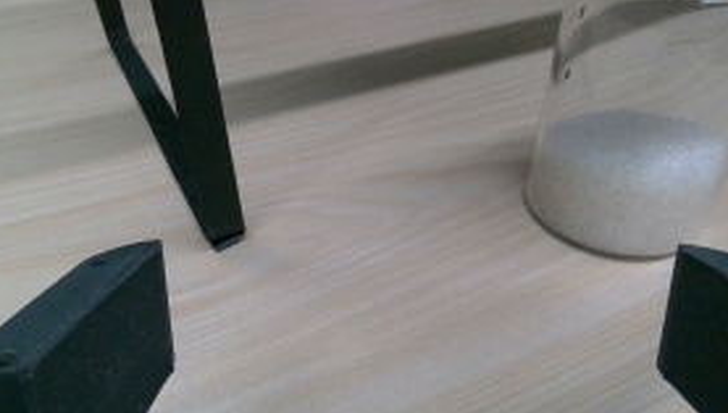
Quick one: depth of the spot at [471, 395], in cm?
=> roughly 18.2cm
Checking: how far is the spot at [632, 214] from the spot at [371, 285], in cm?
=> roughly 10.3cm
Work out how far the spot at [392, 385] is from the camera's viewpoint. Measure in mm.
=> roughly 184mm
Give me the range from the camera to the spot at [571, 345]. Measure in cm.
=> roughly 19.8cm
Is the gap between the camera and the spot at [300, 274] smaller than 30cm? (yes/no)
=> yes
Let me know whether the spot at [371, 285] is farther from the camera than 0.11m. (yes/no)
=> yes
